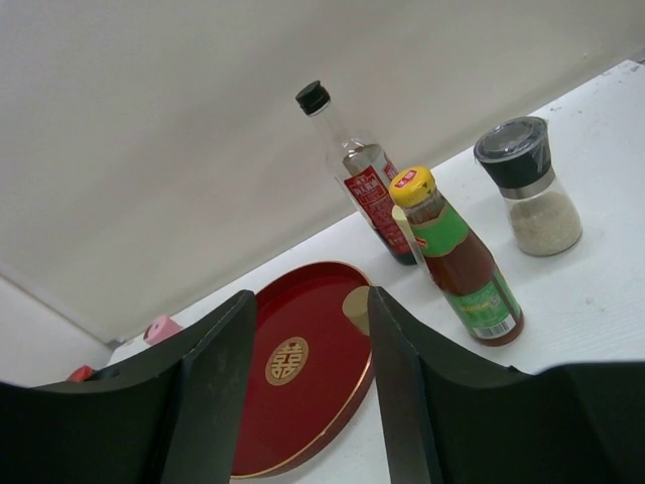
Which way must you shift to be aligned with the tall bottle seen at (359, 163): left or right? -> For the tall bottle seen at (359, 163), it's right.
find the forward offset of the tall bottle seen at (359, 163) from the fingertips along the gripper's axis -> 10.3 in in the pointing direction.
